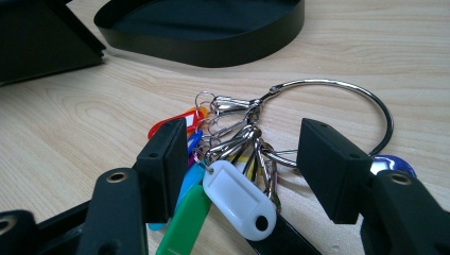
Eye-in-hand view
Query: Which is the closer of the two, the white tag near x=242, y=203 or the black oval tray?
Result: The white tag.
Query: What's the span of the white tag near x=242, y=203 along its longest direction?
Result: 41 mm.
Query: Could you tell me whether the white tag near x=242, y=203 would fit into a gap 33 mm wide? True or false?
Result: True.
Query: Could you work out the distance between the black oval tray near x=202, y=33 and the white tag near x=242, y=203?
Result: 227 mm.
